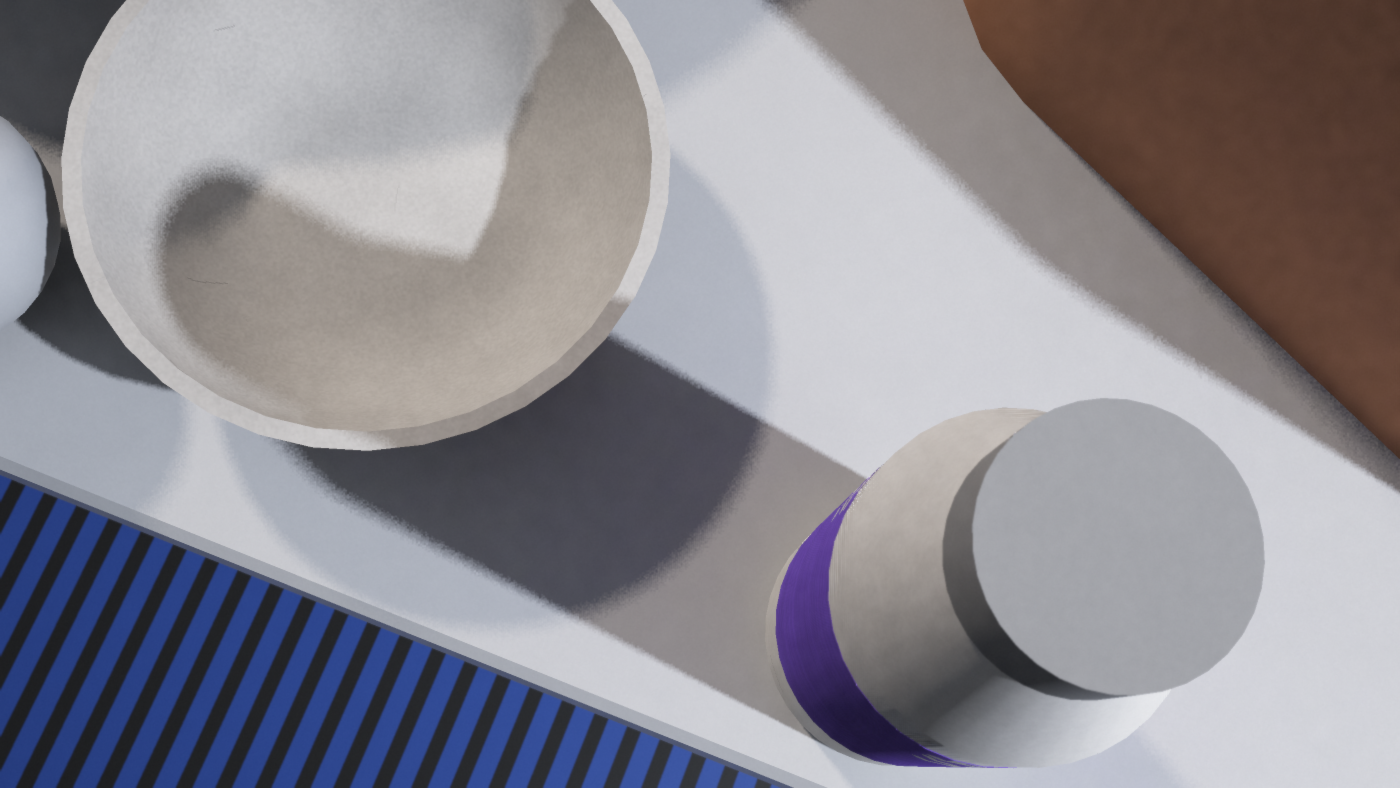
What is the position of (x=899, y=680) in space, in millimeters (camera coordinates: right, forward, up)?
(23, 180, -34)

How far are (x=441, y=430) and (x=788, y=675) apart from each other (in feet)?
0.219

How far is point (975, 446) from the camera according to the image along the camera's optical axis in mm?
177

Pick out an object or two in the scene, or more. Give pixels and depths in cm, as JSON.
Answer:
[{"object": "bowl", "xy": [365, 204], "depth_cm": 27.1}]

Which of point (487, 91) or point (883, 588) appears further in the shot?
point (487, 91)

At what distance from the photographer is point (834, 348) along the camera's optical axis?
0.276 meters

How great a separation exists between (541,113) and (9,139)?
87mm

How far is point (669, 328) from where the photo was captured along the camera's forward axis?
27.4 cm

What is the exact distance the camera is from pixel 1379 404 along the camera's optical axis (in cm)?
27.2

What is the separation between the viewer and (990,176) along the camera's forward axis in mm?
286

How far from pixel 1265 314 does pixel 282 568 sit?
18.0 cm

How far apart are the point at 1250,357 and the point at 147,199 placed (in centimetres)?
19.7

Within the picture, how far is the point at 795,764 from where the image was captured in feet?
0.848

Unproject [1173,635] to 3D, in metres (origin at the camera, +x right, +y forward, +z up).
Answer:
(0.047, 0.152, -0.024)

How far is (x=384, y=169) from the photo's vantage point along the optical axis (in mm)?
273

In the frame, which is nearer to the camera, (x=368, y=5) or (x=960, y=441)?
(x=960, y=441)

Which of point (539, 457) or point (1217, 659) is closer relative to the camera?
point (1217, 659)

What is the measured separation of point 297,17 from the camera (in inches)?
10.61
